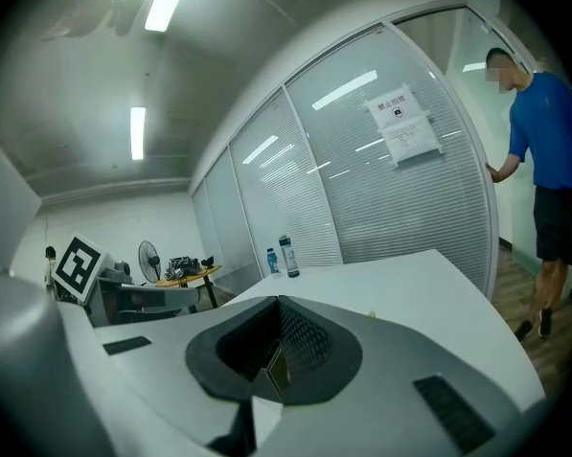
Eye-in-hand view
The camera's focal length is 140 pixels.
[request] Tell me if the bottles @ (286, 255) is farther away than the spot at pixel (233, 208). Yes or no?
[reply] no
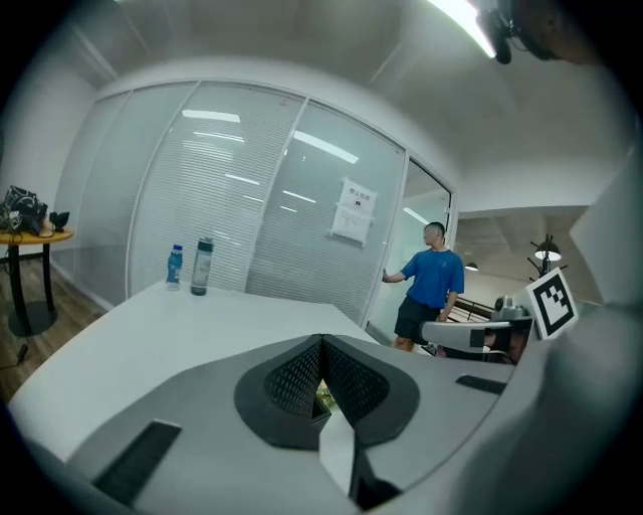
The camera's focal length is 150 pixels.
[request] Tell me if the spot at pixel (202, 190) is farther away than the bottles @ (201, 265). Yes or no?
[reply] yes
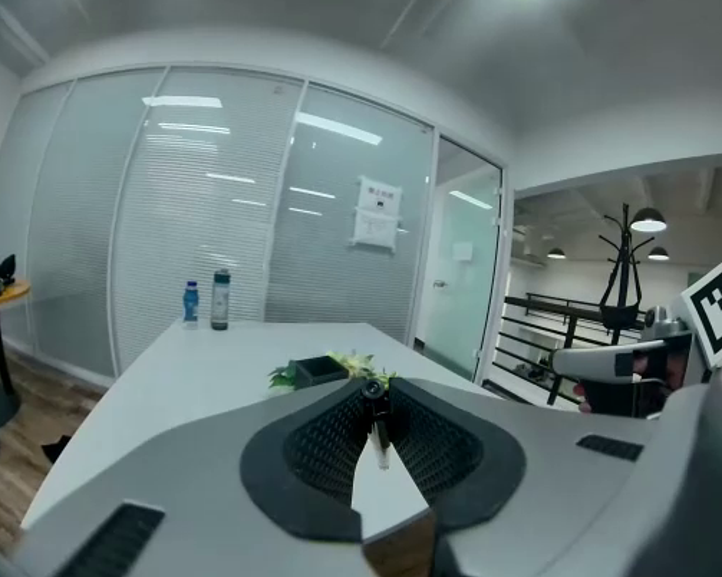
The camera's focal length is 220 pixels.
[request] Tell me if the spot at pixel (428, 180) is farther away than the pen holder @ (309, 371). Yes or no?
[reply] yes
